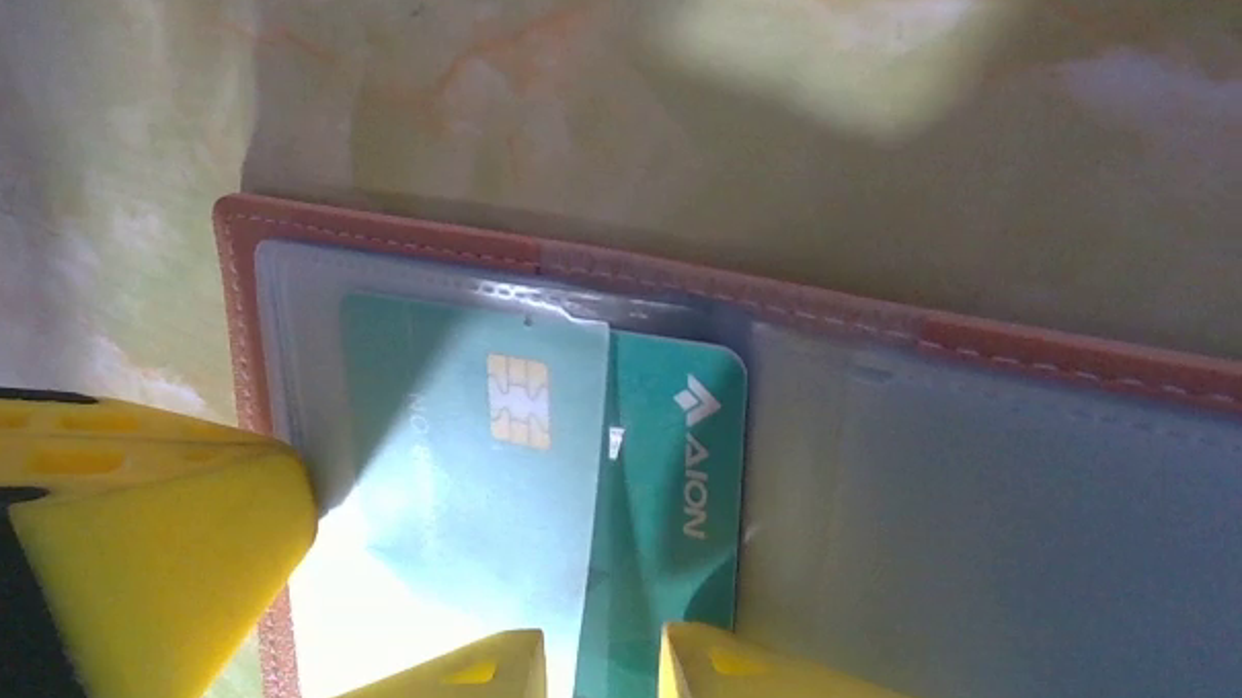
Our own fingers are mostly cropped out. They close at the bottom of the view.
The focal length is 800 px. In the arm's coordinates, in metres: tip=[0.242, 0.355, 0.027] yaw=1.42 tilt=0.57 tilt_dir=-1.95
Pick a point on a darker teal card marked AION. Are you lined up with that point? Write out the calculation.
Darker teal card marked AION: at (680, 475)
Spot straight below the gripper: (636, 631)
Offset right in the image: about 0.006 m
Offset up in the image: about 0.023 m
Image right, in the arm's axes = (cos(yaw), sin(yaw)) = (cos(1.42), sin(1.42)) = (0.150, 0.989)
Image up, in the arm's axes = (-sin(yaw), cos(yaw)) = (-0.989, 0.150)
Move = offset right * image right + offset up * image up = 0.006 * (0.150, 0.989) + 0.023 * (-0.989, 0.150) = (-0.022, 0.009) m
Goal = tip + move = (0.242, 0.355) + (-0.022, 0.009) = (0.220, 0.364) m
Length of the move = sqrt((-0.022)^2 + 0.009^2) = 0.024 m
Lined up (within 0.02 m)? 0.024 >= 0.02, so no
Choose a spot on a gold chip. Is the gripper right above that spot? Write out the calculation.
Gold chip: at (520, 403)
Spot straight below the gripper: (636, 631)
Offset right in the image: about -0.015 m
Offset up in the image: about 0.028 m
Image right, in the arm's axes = (cos(yaw), sin(yaw)) = (cos(1.42), sin(1.42)) = (0.150, 0.989)
Image up, in the arm's axes = (-sin(yaw), cos(yaw)) = (-0.989, 0.150)
Move = offset right * image right + offset up * image up = -0.015 * (0.150, 0.989) + 0.028 * (-0.989, 0.150) = (-0.030, -0.011) m
Goal = tip + move = (0.242, 0.355) + (-0.030, -0.011) = (0.212, 0.344) m
Length of the move = sqrt((-0.030)^2 + (-0.011)^2) = 0.032 m
Lined up (within 0.02 m)? 0.032 >= 0.02, so no
